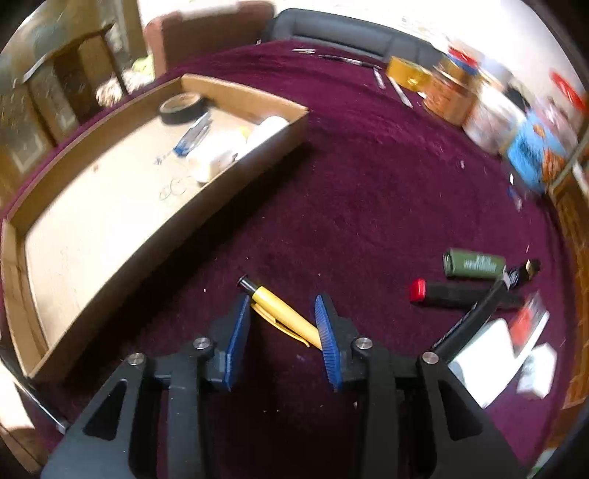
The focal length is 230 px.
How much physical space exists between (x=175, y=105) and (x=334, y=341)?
0.288m

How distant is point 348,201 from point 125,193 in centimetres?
18.9

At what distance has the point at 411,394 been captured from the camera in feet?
0.205

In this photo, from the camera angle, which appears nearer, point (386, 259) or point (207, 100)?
point (386, 259)

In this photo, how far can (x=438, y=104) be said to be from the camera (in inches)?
9.85

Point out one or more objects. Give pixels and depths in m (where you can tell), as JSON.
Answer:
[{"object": "red cap", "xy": [418, 290], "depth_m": 0.120}, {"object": "dark sofa", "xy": [342, 31]}, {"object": "green cylinder", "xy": [473, 263], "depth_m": 0.130}, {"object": "black pen", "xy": [475, 317]}, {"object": "blue pen", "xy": [193, 133], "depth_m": 0.195}, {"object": "yellow screwdriver", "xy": [284, 315], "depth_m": 0.118}]

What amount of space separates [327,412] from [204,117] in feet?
0.905

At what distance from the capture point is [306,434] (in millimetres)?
90

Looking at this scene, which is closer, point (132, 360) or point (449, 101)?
point (132, 360)

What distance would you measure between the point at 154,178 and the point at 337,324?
18.1 cm

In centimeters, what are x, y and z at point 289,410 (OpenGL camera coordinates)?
(0.4, -9.1, -9.8)

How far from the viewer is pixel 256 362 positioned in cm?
11.1

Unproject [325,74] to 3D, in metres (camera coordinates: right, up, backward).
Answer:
(0.073, 0.287, -0.308)

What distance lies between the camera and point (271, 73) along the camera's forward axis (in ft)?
0.983

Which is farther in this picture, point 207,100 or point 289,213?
point 207,100

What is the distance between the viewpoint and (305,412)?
9.7 cm

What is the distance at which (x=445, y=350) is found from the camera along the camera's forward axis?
0.314ft

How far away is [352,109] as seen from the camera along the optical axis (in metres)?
0.244
